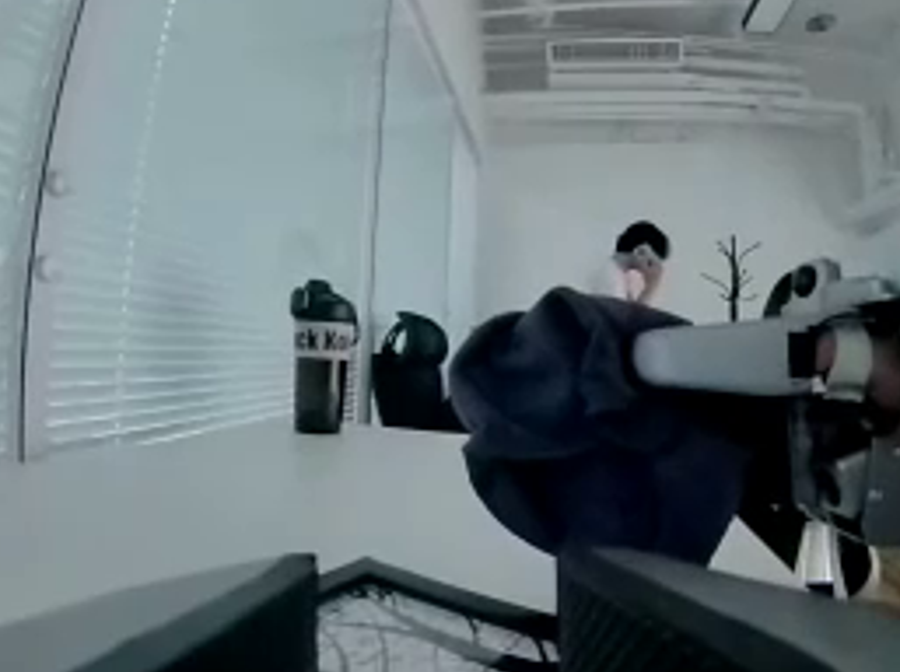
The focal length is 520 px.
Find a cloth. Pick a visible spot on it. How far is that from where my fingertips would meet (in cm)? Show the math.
Where the fingertips would meet: pixel (457, 543), depth: about 11.0 cm
Cloth: pixel (579, 456), depth: about 21.8 cm
Forward = object depth - fingertip depth = 21.8 - 11.0 = 10.8 cm
Right of the fingertips: about 6.0 cm
Down from the fingertips: about 1.4 cm
Total distance = sqrt(forward^2 + right^2 + down^2) = sqrt(10.8^2 + 6.0^2 + 1.4^2) = 12.4 cm
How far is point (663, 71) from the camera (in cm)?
320.0
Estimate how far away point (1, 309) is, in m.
0.474
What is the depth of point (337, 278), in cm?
133.2
